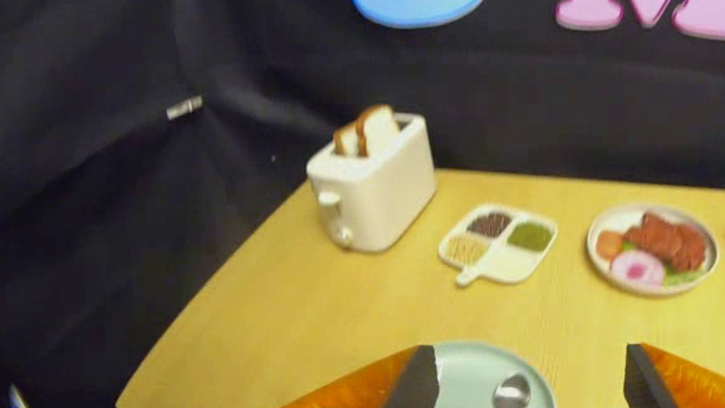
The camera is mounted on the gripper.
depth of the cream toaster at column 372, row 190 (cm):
62.4
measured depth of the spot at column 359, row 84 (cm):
83.5
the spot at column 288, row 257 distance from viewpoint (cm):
74.7
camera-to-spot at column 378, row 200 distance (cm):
64.0
